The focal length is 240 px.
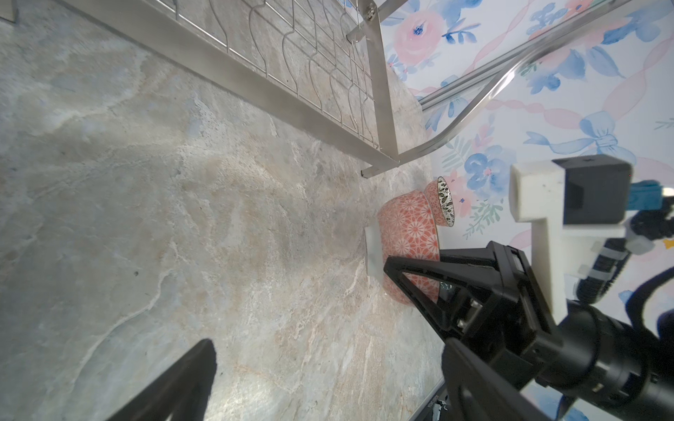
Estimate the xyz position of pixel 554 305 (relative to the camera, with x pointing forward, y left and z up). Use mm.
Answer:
(144, -136, -51)

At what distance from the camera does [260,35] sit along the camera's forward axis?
0.288m

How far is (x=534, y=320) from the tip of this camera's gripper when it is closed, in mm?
133

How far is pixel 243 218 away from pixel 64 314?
125 millimetres

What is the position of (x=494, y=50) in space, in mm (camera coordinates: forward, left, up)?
(658, -456, 433)

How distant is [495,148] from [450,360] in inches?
30.61

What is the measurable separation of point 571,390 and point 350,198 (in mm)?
282

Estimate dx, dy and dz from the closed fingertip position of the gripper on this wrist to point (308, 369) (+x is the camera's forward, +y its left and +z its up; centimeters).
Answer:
(15.6, 2.4, -10.1)

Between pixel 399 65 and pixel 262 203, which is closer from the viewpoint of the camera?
pixel 262 203

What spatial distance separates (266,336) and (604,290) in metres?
0.261

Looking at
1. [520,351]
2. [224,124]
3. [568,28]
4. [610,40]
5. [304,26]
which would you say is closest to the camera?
[520,351]

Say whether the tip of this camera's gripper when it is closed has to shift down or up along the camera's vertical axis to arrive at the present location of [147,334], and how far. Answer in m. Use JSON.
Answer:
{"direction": "down", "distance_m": 0.023}

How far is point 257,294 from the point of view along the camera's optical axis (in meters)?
0.222

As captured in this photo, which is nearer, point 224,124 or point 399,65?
point 224,124

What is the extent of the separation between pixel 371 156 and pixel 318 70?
159 mm

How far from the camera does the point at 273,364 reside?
221mm

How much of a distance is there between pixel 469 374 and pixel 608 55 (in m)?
0.874

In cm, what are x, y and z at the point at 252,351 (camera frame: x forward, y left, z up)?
(20.8, 7.0, -11.2)

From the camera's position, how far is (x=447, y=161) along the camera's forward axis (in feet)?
2.536

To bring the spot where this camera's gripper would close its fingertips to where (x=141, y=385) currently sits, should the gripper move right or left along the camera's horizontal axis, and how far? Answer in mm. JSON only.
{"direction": "left", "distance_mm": 121}

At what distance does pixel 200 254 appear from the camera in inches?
7.54

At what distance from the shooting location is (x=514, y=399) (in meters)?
0.063

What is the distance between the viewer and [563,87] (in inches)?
23.78

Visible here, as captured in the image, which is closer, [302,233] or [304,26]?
[302,233]

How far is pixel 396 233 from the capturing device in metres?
0.209

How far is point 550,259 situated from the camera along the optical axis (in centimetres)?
13.9

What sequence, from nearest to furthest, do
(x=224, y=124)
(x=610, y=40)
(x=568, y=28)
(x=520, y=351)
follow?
(x=520, y=351) → (x=224, y=124) → (x=568, y=28) → (x=610, y=40)
